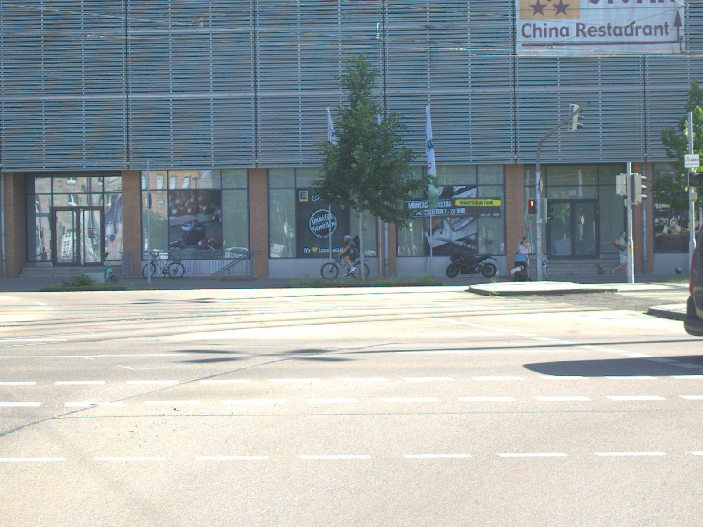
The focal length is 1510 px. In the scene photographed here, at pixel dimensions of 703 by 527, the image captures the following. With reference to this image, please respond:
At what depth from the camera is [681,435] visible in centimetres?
1160

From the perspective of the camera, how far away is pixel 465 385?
1472 centimetres

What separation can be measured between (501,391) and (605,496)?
5.22 meters

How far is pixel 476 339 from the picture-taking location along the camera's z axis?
2067 cm

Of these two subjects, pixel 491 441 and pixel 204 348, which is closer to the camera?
pixel 491 441

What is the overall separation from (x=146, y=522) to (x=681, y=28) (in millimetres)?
56910

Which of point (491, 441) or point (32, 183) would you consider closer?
point (491, 441)

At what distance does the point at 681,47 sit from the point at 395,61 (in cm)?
1176

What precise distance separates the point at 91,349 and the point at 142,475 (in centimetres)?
955

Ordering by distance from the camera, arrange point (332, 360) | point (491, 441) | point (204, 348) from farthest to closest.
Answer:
point (204, 348) > point (332, 360) > point (491, 441)

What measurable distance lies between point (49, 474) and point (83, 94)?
5460cm

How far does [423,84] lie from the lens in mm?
62333

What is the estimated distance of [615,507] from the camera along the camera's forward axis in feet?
28.2

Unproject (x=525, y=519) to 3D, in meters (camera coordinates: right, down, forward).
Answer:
(0.96, 1.40, 8.33)

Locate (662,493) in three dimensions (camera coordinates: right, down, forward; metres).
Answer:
(1.88, 1.38, 9.12)

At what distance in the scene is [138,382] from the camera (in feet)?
48.5

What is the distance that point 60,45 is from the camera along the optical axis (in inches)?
2466

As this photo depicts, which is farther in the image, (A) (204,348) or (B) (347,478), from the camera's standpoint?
(A) (204,348)

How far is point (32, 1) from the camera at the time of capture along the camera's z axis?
207 feet

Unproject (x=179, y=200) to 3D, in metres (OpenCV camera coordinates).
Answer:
(-7.26, -2.65, 63.36)

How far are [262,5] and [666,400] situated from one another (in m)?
50.7

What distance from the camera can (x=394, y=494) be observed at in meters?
8.95

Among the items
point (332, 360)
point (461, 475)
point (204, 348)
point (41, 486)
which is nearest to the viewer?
point (41, 486)
